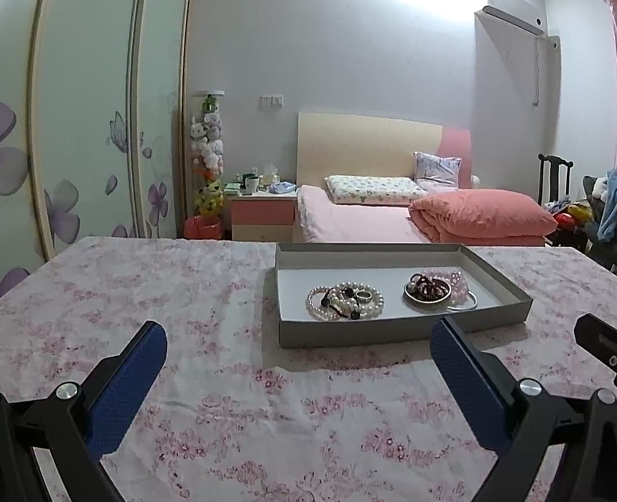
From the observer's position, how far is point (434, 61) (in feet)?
6.951

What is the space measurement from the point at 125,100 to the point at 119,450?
158.0cm

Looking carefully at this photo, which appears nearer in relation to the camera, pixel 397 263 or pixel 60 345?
pixel 60 345

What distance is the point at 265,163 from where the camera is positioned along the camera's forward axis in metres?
2.221

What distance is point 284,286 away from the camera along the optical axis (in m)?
0.425

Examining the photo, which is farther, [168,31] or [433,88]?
[433,88]

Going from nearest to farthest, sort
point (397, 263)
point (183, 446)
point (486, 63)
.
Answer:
point (183, 446) → point (397, 263) → point (486, 63)

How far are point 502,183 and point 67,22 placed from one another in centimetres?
328.7

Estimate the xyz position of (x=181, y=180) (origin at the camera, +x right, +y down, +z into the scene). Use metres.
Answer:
(-0.945, -0.513, 2.182)

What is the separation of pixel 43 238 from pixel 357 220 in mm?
1452

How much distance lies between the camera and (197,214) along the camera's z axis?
7.454 ft

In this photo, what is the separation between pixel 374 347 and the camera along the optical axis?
12.46 inches

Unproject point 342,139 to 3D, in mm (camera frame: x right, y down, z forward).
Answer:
(255, -824, 2244)

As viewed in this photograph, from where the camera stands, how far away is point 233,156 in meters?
2.268

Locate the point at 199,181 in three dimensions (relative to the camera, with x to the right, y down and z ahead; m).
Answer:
(-0.789, -0.496, 2.169)

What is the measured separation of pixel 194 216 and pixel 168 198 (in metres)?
0.325

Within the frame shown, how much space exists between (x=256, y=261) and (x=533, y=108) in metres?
3.257

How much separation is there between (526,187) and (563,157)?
1.772ft

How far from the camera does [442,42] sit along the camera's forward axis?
2055 millimetres

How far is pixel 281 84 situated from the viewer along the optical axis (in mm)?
2108

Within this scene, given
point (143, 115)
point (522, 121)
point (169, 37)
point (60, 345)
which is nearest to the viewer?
point (60, 345)

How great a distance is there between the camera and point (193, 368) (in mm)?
268
